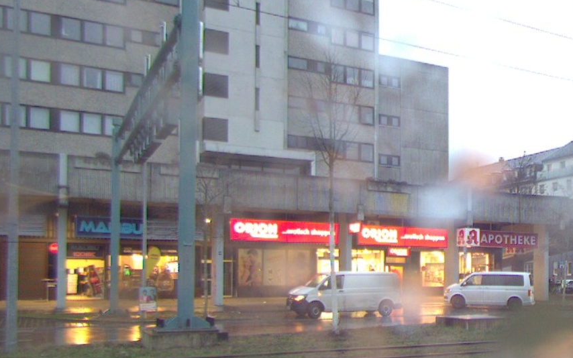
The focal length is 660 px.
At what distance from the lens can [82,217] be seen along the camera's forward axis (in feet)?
111

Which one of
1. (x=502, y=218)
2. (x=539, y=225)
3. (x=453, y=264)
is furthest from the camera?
(x=502, y=218)

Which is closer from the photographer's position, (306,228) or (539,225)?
(306,228)

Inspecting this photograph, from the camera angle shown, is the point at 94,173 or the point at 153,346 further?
the point at 94,173

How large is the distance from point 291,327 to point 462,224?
2405cm

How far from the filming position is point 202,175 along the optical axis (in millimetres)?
29056

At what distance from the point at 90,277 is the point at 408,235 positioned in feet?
59.0

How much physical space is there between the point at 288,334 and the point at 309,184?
20801 mm

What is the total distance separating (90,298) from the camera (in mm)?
35003

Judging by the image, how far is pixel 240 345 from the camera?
41.1 feet

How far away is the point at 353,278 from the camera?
2920 centimetres

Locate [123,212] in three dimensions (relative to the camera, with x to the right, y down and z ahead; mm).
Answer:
(-7618, 1677, 34199)

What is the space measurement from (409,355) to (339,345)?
1.75m

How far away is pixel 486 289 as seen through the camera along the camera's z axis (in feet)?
108

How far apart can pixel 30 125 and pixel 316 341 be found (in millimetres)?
35722

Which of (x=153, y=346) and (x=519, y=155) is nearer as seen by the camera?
(x=153, y=346)

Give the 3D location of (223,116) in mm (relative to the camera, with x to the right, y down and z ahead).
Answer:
(-3880, -3817, 45557)

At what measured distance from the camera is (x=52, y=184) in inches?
1254

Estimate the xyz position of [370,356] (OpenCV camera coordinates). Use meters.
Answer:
(1.32, 2.74, 10.41)

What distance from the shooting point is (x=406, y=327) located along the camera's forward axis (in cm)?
1592

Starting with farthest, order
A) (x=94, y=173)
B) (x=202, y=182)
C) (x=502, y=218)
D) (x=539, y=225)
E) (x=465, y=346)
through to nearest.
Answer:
(x=502, y=218), (x=539, y=225), (x=94, y=173), (x=202, y=182), (x=465, y=346)

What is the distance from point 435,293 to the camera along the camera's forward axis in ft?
134

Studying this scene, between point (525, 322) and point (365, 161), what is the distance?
115 ft
